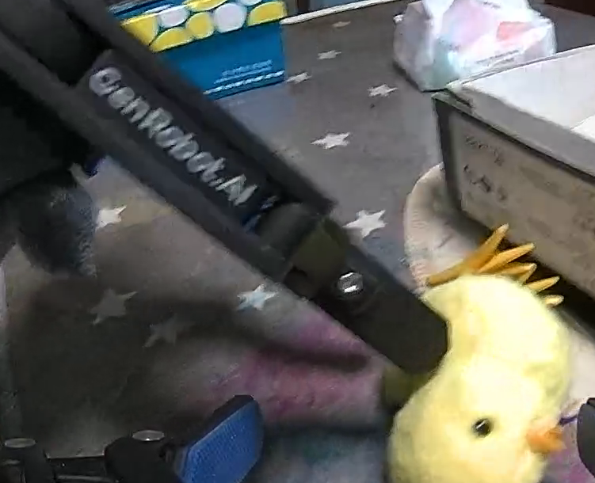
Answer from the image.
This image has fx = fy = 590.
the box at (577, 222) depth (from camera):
8.3 in.
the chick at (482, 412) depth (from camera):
5.3 in.
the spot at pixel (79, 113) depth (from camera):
3.5 in.
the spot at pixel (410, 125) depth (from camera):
15.8 in.
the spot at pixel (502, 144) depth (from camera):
9.2 in.
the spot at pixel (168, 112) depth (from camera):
3.7 in.
